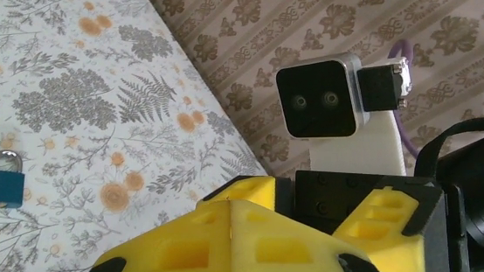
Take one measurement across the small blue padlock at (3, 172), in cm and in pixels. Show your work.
True size ≈ 6.3 cm
Edges: (0, 208), (6, 149)
Apparent size = √((6 - 0)² + (208 - 149)²) = 59 px
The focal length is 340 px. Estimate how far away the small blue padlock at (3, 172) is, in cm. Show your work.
Depth = focal length · true size / apparent size = 340 · 6.3 / 59 = 36.3 cm
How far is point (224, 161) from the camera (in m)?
0.646
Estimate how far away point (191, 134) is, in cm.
62.1
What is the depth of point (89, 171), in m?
0.435
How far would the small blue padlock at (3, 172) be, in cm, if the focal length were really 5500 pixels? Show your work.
Depth = focal length · true size / apparent size = 5500 · 6.3 / 59 = 587.3 cm
